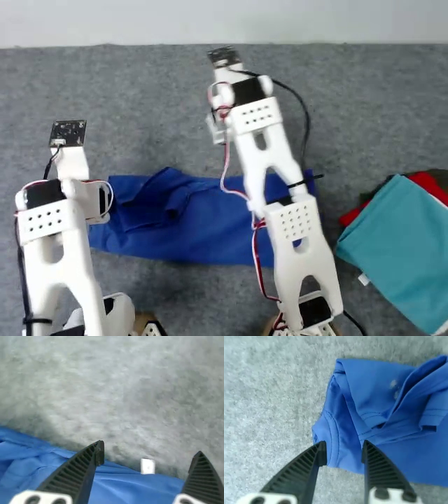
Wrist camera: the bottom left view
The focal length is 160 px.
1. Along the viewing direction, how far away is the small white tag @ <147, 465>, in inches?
7.3 inches
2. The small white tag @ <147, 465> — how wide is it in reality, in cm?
1.7 centimeters
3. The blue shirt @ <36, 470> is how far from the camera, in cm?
17.3 centimeters
